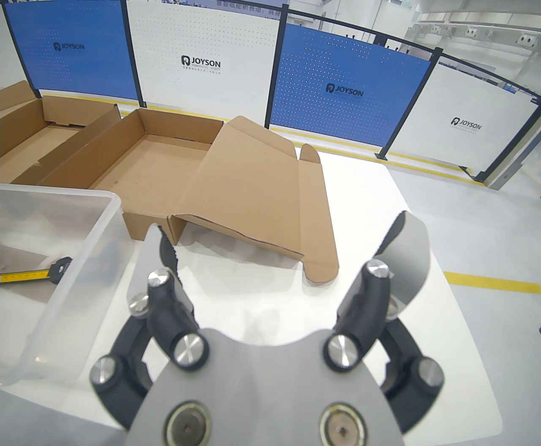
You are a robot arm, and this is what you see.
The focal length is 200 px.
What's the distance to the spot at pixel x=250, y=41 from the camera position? around 1.85 metres
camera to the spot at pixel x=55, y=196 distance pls around 0.23 metres
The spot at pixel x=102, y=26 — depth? around 1.80 metres
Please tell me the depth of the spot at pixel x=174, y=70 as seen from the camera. around 2.08 metres
